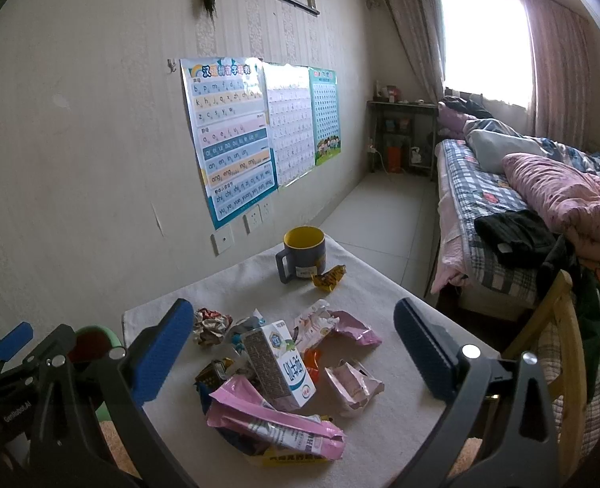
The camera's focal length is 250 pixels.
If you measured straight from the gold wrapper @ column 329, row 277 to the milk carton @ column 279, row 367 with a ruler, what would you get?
25.0 centimetres.

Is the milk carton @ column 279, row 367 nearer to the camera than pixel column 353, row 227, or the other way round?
The milk carton @ column 279, row 367.

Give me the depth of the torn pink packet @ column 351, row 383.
28.1 centimetres.

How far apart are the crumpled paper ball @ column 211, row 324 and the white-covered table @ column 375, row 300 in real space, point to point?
29.7 centimetres.

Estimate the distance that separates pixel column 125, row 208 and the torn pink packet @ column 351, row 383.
63.2 centimetres.

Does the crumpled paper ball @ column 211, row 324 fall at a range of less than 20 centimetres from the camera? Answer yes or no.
No.

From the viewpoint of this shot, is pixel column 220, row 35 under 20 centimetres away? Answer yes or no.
No.

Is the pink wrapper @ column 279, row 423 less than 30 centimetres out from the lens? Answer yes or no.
Yes.

